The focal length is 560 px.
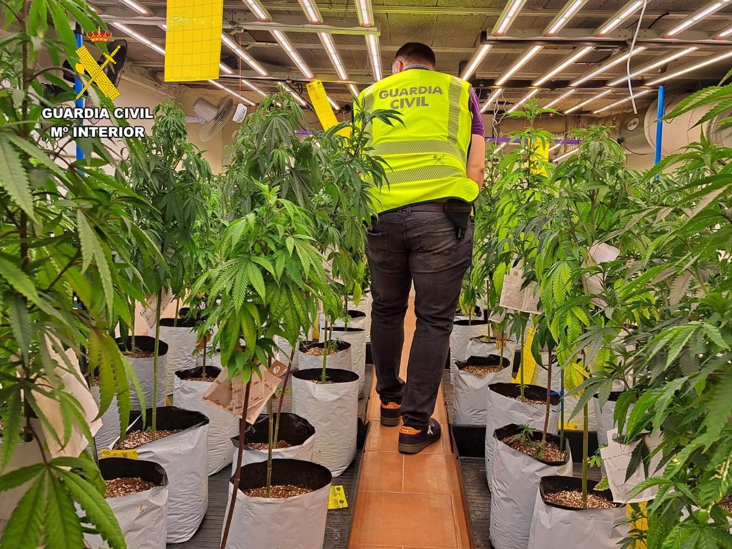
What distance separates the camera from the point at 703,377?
678mm

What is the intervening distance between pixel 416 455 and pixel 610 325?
1567mm

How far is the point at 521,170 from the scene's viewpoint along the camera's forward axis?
2176 millimetres

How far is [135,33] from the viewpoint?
222 inches

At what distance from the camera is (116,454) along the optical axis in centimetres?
176

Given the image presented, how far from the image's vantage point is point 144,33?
7.11m

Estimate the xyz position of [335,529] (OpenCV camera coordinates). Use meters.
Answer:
(-0.10, 0.86, 1.89)

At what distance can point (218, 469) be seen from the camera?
2.29 m

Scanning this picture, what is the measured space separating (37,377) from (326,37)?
5.77 meters

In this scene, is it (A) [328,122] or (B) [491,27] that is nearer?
(A) [328,122]

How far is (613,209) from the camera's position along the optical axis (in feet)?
4.85

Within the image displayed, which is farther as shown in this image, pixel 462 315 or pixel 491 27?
pixel 491 27

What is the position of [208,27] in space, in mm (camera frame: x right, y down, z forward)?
(-561, -877, 2000)

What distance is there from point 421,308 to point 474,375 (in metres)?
0.46

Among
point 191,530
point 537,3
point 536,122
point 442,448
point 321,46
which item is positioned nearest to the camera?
point 191,530

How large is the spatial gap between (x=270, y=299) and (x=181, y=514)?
0.93 metres

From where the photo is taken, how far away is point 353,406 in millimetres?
2360

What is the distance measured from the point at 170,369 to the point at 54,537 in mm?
2512

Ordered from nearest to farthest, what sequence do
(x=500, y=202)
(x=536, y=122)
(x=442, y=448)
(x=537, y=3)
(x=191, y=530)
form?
1. (x=191, y=530)
2. (x=500, y=202)
3. (x=442, y=448)
4. (x=537, y=3)
5. (x=536, y=122)

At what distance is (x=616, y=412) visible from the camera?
0.95m

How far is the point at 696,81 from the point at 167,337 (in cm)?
1057

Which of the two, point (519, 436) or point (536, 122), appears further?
point (536, 122)

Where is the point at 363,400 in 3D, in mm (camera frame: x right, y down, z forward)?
(-15, 715, 3180)
